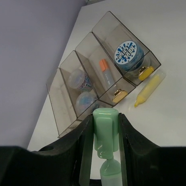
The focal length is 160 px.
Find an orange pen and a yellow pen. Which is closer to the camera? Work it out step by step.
Orange pen: at (104, 69), depth: about 45.6 cm
Yellow pen: at (150, 89), depth: about 36.1 cm
Depths: 36.1 < 45.6
Closer to the camera: yellow pen
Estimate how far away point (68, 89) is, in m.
0.463
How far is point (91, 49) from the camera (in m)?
0.524
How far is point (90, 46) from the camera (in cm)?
51.2
